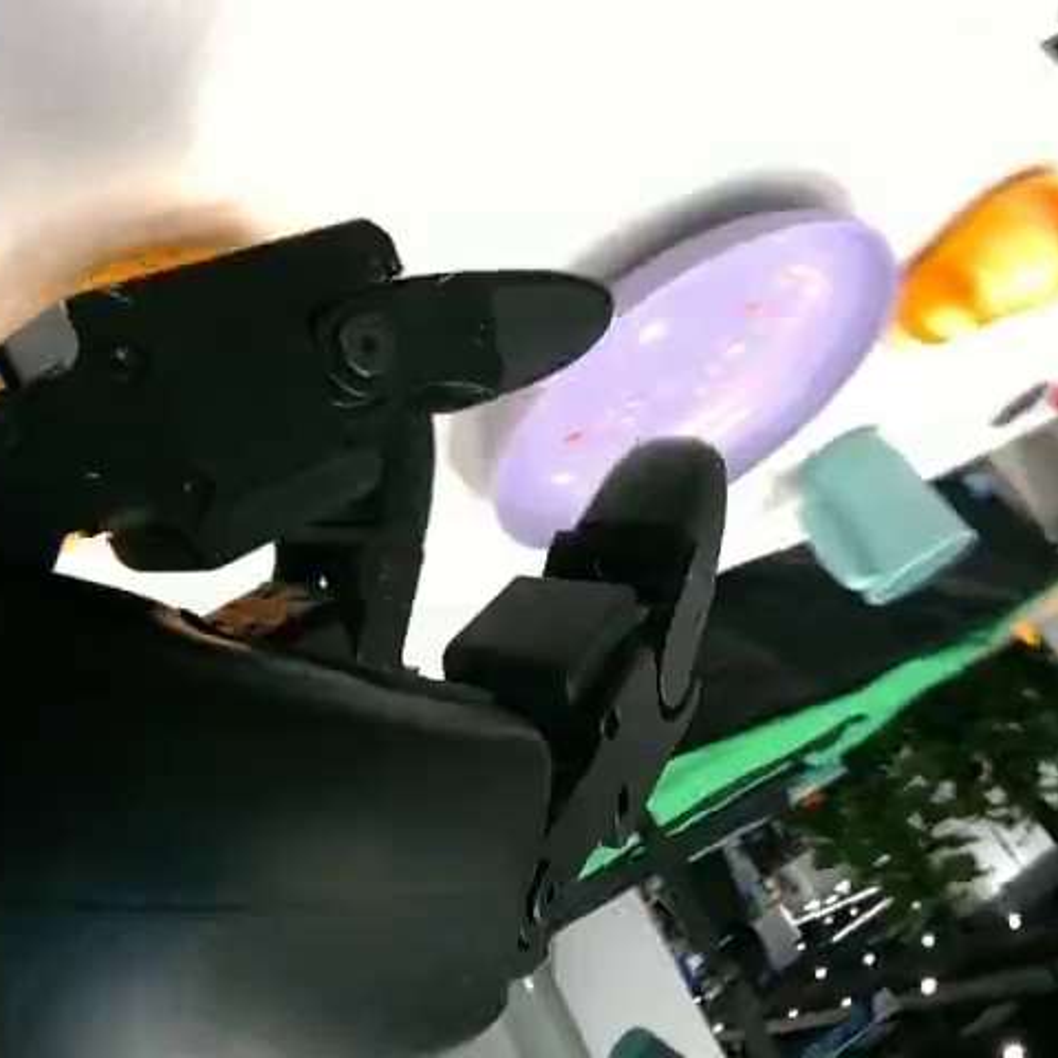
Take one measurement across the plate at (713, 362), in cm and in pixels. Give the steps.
Physical size ≈ 18.0 cm
Opposite edges: (496, 516), (875, 231)
Size in the image = √((875 - 496)² + (516 - 231)²) = 474 px
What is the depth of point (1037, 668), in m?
3.646
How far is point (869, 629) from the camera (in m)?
1.072
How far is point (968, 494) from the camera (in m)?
1.222
